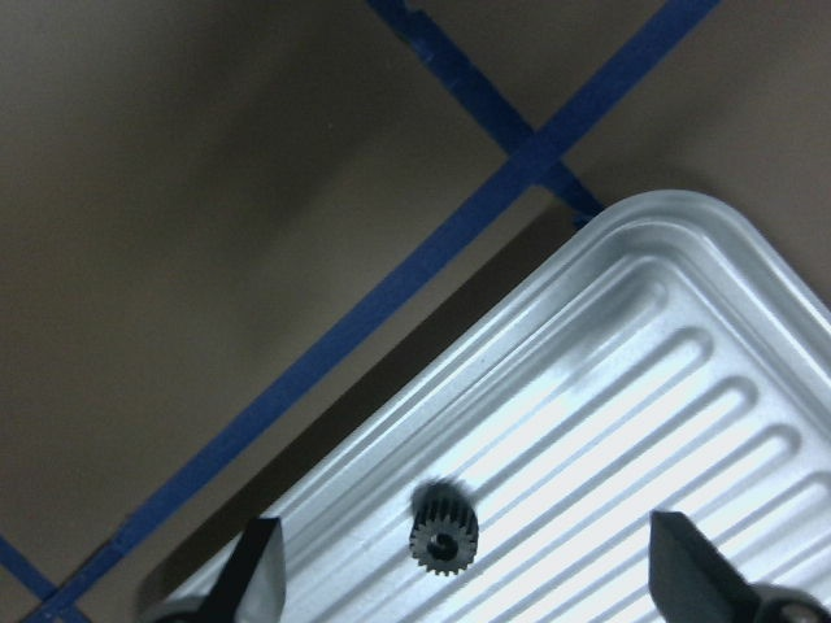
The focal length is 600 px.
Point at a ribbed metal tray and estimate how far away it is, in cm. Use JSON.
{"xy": [647, 375], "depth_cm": 18.2}
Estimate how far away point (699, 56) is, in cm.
16.1
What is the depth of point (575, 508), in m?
0.194
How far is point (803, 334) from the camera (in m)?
0.171
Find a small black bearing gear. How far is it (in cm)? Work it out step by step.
Location: (446, 526)
Endpoints: (436, 572), (456, 489)
Size in pixels = √((456 - 436)² + (572 - 489)²) = 85 px
Real size ≈ 2.6 cm
Distance = focal length × real size / size in pixels = 600 × 2.6 / 85 = 18.4 cm
